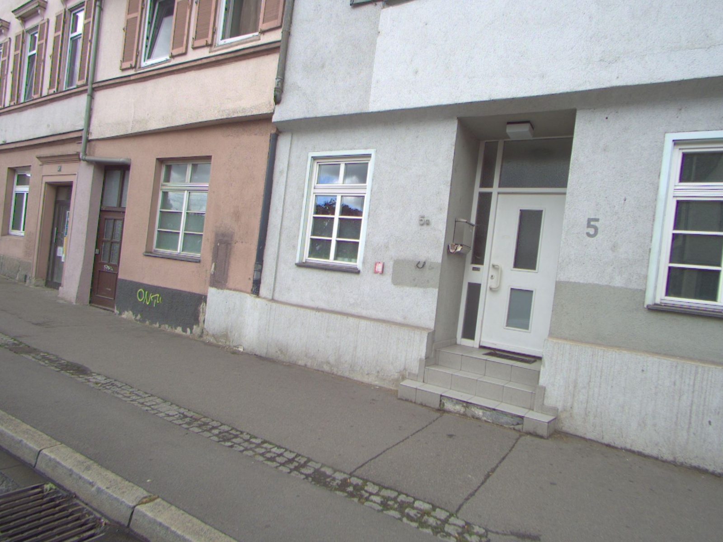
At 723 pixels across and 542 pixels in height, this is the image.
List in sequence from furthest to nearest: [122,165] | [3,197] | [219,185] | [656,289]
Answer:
[3,197]
[122,165]
[219,185]
[656,289]

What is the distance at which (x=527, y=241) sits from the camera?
729 cm

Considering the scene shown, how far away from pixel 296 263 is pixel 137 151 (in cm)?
468

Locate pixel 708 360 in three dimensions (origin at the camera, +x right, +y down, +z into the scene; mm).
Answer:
(3261, 808, 4151)

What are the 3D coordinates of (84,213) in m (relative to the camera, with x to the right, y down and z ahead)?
(-6.11, -1.22, 9.91)

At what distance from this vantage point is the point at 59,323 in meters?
7.73

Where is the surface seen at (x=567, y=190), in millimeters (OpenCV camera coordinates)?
(2644, -990, 5743)

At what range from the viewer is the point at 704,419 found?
13.0ft

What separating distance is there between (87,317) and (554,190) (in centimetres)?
835

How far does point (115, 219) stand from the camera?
31.9 feet

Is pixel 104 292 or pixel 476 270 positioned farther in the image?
pixel 104 292

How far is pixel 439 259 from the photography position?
564 centimetres

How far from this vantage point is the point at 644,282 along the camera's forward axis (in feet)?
14.7

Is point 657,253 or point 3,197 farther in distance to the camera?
point 3,197

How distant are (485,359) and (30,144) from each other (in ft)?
40.4

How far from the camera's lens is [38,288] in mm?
11104

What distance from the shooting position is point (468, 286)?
6362mm

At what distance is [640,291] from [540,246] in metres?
1.55

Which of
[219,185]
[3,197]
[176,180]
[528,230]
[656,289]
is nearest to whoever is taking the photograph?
[656,289]

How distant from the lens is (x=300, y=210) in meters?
6.96

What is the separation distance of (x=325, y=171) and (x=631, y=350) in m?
4.86

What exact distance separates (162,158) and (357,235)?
4.51 metres

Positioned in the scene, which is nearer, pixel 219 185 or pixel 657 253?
pixel 657 253
